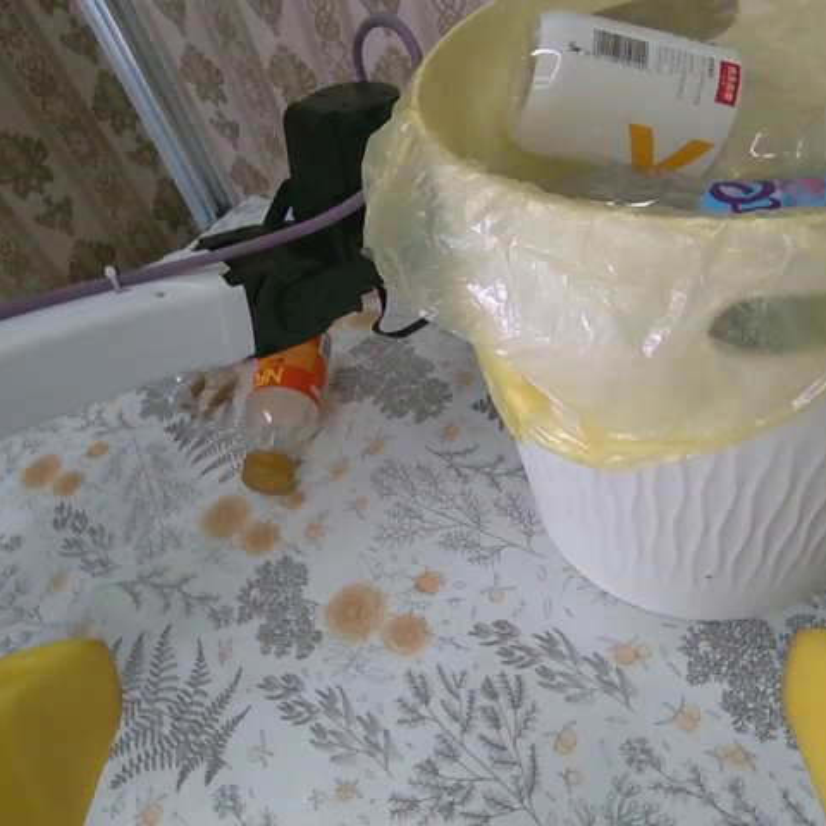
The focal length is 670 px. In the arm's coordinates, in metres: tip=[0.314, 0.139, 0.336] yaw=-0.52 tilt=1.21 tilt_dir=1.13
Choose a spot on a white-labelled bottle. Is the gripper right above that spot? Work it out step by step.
White-labelled bottle: pixel (644, 104)
Spot straight below the gripper: below the image
Offset right in the image ≈ 0.086 m
Offset up in the image ≈ 0.281 m
Image right, in the arm's axes = (cos(yaw), sin(yaw)) = (cos(-0.52), sin(-0.52)) = (0.868, -0.497)
Image up, in the arm's axes = (-sin(yaw), cos(yaw)) = (0.497, 0.868)
Move = offset right × image right + offset up × image up = 0.086 × (0.868, -0.497) + 0.281 × (0.497, 0.868) = (0.214, 0.201) m
Goal = tip + move = (0.314, 0.139) + (0.214, 0.201) = (0.528, 0.340) m
Distance to move = √(0.214² + 0.201²) = 0.294 m
Lined up (within 0.02 m)? 0.294 ≥ 0.02, so no
